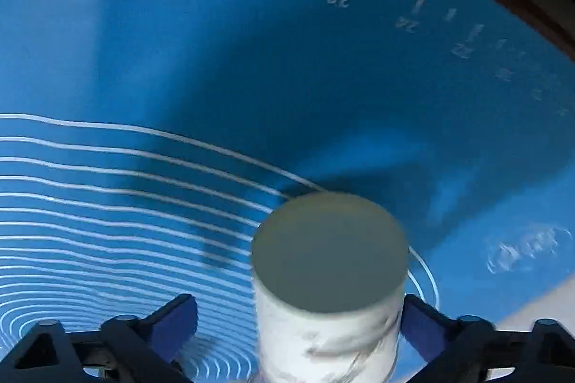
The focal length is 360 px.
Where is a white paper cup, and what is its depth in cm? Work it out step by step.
Position in the image: (329, 257)
Edges: (255, 296), (403, 294)
Apparent size = sqrt((403 - 255)^2 + (296 - 294)^2) = 148 px
Real size ≈ 4.2 cm
Depth = focal length * real size / apparent size = 360 * 4.2 / 148 = 10.2 cm
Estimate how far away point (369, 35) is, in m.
0.081
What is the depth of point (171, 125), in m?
0.097
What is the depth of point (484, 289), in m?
0.229
